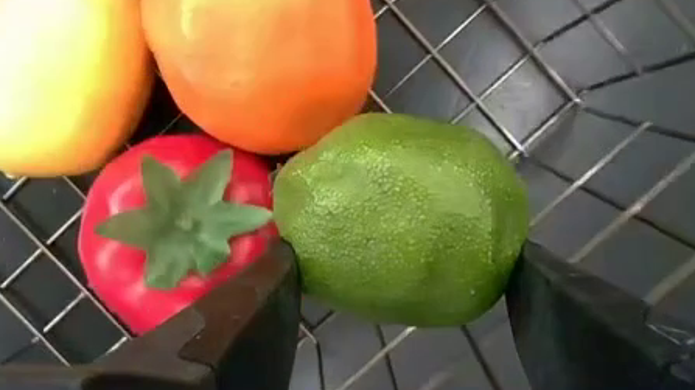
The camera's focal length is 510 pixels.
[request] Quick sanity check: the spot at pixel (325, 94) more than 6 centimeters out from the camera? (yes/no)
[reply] yes
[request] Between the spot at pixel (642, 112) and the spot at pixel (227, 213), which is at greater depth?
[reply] the spot at pixel (642, 112)
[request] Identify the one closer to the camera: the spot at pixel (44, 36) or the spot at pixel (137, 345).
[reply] the spot at pixel (137, 345)
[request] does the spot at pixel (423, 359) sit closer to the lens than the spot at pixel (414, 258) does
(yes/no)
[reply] no
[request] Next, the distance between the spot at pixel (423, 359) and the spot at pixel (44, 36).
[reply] 18.1 centimeters
